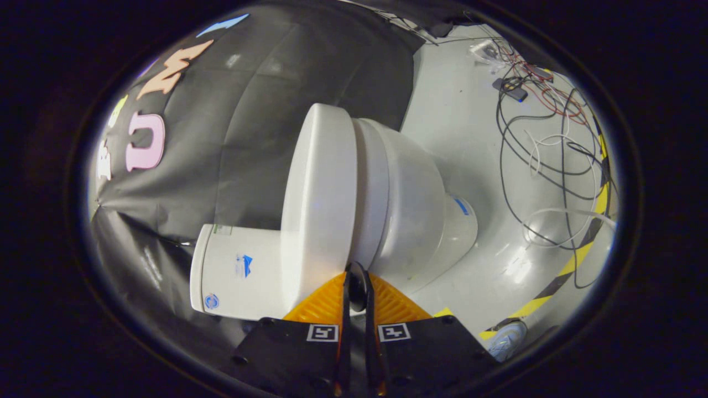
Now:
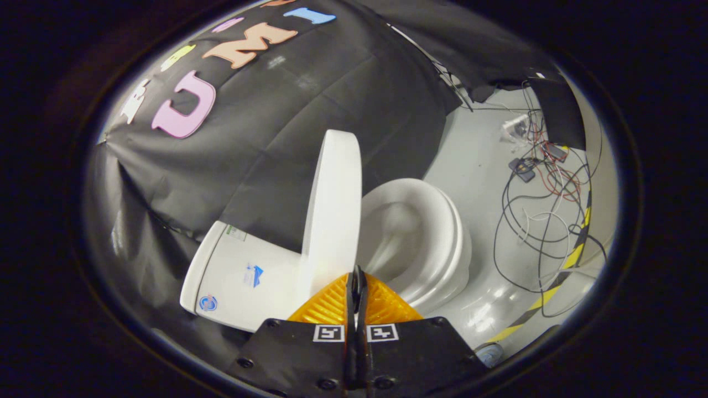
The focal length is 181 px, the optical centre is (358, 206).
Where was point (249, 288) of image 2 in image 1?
[242, 279]
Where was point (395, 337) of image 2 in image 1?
on the gripper
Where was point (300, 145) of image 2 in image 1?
[254, 126]
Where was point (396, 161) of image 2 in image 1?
[364, 108]
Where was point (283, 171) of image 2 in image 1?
[249, 156]
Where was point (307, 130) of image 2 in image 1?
[255, 110]
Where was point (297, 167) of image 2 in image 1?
[261, 147]
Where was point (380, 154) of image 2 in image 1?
[343, 106]
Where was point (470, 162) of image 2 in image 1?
[450, 91]
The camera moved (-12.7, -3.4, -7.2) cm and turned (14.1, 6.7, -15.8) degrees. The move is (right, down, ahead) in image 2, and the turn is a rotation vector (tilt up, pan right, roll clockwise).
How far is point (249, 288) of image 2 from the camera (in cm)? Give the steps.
In image 1: (242, 279)
Lens distortion: too large to triangulate
Depth by eye ~ 33.5 cm
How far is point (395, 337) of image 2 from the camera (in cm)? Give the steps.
In image 1: it moves with the camera, so can't triangulate
Depth by eye ~ 5.9 cm
